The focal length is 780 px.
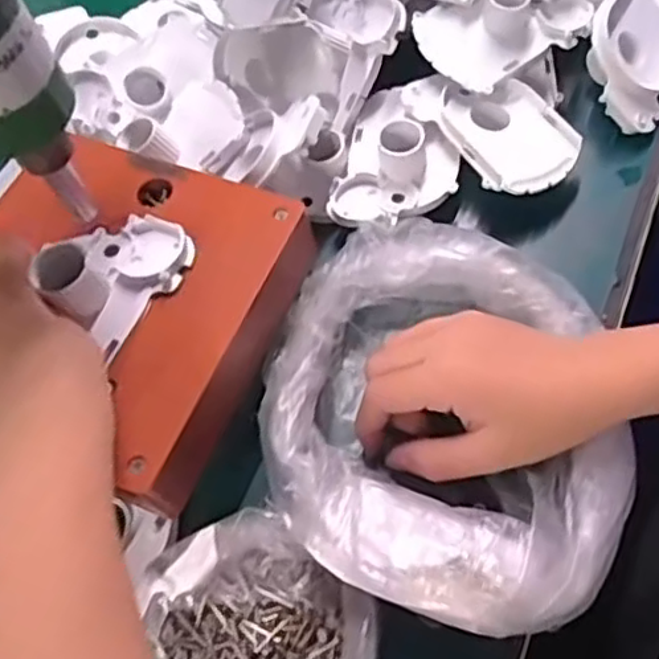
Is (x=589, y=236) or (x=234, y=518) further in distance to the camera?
(x=589, y=236)

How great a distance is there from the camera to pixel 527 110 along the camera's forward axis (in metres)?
0.44

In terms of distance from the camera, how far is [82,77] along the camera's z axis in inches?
18.80

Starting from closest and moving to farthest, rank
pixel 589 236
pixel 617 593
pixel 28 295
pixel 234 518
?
pixel 28 295, pixel 234 518, pixel 589 236, pixel 617 593

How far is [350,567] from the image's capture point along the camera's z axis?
1.082 feet

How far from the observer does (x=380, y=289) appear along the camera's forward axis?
40.9 centimetres

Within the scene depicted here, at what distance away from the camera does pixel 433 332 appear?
0.37 meters

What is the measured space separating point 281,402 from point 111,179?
0.465ft

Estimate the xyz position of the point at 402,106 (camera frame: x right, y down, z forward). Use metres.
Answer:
(0.043, -0.132, 0.446)

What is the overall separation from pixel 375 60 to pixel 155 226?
0.541ft

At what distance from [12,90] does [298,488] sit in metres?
0.20

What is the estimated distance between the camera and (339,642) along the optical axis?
34.2cm

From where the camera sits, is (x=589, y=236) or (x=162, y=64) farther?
(x=162, y=64)

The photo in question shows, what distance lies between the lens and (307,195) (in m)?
0.45

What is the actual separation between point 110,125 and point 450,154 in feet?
0.69

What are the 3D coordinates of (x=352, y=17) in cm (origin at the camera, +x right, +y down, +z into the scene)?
(1.4, -18.7, 45.0)

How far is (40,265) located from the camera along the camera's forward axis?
350 mm

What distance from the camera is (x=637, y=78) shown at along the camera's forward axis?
44.1 centimetres

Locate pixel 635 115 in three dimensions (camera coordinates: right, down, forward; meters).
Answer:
(0.183, -0.127, 0.439)

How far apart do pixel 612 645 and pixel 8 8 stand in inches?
19.69

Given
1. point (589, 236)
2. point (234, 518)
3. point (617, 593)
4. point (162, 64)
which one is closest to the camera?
point (234, 518)

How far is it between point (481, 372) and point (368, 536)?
0.275 ft
